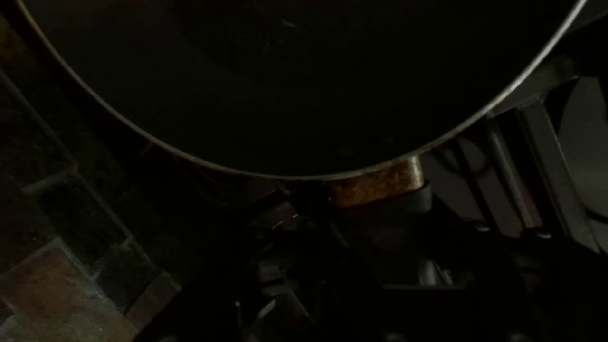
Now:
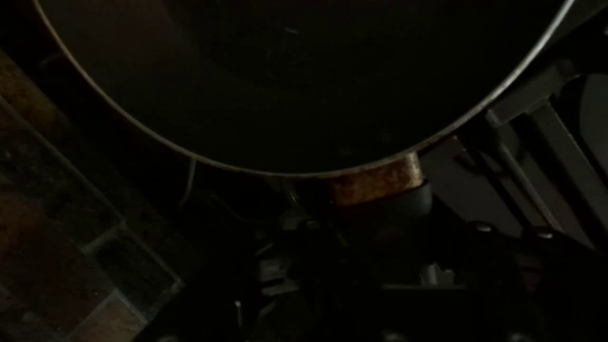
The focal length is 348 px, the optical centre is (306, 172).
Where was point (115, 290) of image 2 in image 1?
[56, 239]
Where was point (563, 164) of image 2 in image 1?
[543, 165]
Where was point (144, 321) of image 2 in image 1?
[87, 276]
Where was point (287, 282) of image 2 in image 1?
on the gripper
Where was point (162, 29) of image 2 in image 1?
out of view
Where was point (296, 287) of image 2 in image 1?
on the gripper
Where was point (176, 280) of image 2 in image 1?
[128, 237]
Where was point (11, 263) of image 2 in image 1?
out of view
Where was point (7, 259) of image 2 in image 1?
out of view
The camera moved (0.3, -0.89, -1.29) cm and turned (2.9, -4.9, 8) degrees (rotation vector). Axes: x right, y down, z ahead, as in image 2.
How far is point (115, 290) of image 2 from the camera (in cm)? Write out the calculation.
Same point in image 1: (56, 239)
Lens distortion: small
Corrected for the turn = (56, 239) rotated by (-2.9, 4.9, -8) degrees = (108, 284)
Parallax in x = 108 − 115 = -7 px, too small to triangulate
Estimated depth ≈ 24.5 cm
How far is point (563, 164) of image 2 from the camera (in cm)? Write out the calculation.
Same point in image 1: (543, 165)
Lens distortion: small
Corrected for the turn = (543, 165) rotated by (-2.9, 4.9, -8) degrees = (586, 146)
Parallax in x = 586 − 563 = 23 px
Pixels from centre = 586 − 306 = 280 px
Depth = (focal length × move right − pixels from centre × move ahead) ÷ parallax = (348 × 0.3 − 280 × (-1.29)) ÷ 23 = (104.4 − (-361.2)) ÷ 23 = 465.6 ÷ 23 = 20.2 cm
